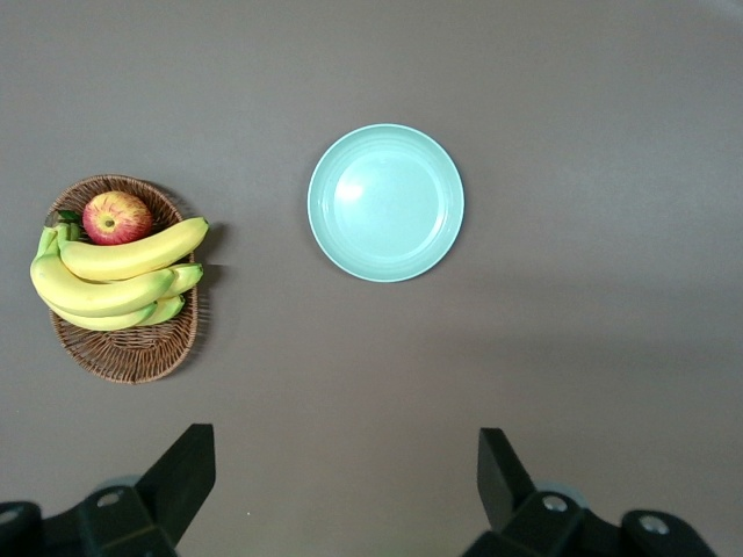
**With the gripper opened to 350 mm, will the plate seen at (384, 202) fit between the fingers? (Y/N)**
Y

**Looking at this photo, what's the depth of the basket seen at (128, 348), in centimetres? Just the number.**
62.6

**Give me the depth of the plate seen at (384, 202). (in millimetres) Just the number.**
586

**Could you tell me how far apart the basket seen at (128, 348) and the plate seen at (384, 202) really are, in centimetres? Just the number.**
41.1

